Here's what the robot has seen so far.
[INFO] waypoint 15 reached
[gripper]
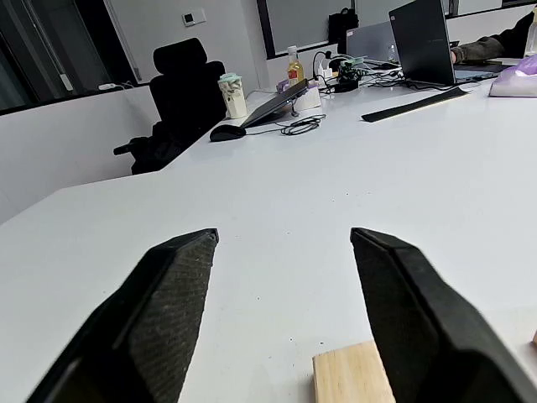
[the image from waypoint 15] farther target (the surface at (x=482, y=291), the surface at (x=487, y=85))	surface at (x=487, y=85)
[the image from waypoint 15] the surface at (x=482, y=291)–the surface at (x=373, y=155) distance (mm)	278
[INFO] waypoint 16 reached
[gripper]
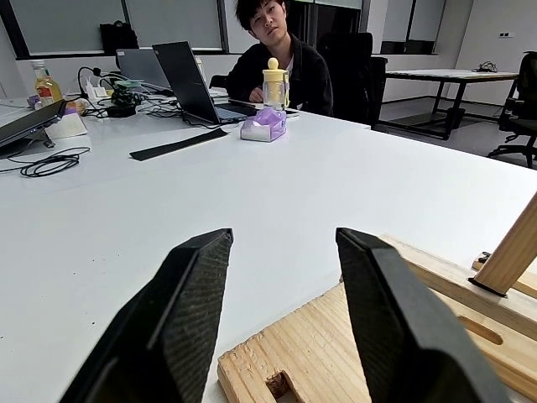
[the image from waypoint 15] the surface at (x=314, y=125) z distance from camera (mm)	643
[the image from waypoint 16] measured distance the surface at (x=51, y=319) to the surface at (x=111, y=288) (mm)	50
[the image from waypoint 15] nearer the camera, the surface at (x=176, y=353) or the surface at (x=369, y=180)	surface at (x=176, y=353)
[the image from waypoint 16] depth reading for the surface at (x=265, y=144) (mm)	667
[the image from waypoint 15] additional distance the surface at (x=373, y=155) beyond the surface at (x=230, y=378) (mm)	251
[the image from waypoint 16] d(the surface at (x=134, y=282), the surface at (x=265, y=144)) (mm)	496
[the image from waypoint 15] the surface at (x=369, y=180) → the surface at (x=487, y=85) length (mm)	568
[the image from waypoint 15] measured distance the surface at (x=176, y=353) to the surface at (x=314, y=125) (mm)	648
